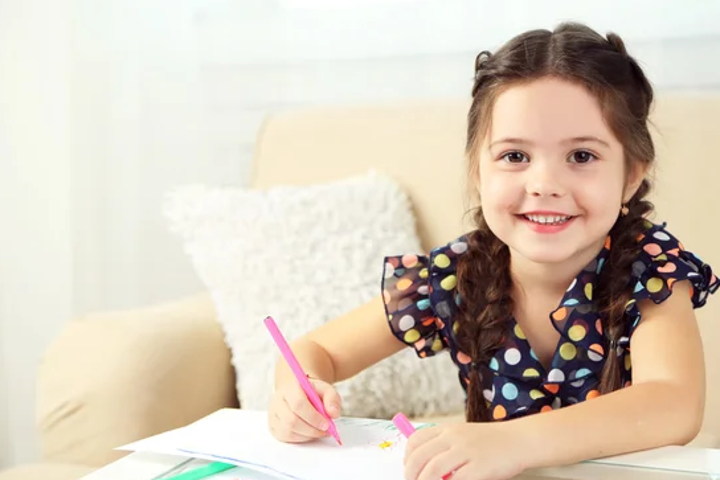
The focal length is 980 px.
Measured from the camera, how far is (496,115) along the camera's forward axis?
0.99m

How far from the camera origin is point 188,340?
151 cm

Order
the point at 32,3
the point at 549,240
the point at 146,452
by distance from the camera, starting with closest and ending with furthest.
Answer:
the point at 146,452, the point at 549,240, the point at 32,3

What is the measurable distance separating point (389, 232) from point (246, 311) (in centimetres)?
28

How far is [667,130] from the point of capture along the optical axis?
1.59 meters

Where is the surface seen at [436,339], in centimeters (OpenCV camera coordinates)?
(9, 12, 117)

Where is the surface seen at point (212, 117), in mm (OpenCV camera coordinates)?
(-328, -274, 2184)

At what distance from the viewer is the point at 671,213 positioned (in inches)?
61.4

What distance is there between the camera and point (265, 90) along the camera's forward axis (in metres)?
2.14

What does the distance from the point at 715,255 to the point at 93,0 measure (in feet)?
4.62

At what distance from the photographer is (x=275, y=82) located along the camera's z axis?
2.13 m

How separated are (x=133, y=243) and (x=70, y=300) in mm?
185

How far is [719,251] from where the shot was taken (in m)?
1.53

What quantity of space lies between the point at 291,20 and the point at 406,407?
94cm

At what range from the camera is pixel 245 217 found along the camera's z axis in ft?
5.39

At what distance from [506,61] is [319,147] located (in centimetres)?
88

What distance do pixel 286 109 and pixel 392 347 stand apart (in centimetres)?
108

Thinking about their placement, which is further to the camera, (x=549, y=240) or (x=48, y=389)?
(x=48, y=389)

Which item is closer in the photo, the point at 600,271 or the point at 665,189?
the point at 600,271

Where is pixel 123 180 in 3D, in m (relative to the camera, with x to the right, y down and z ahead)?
(-0.53, -0.13, 2.20)

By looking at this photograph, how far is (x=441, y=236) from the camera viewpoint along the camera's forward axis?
171 cm

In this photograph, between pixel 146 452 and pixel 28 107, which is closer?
pixel 146 452

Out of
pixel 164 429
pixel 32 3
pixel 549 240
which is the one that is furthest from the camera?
pixel 32 3
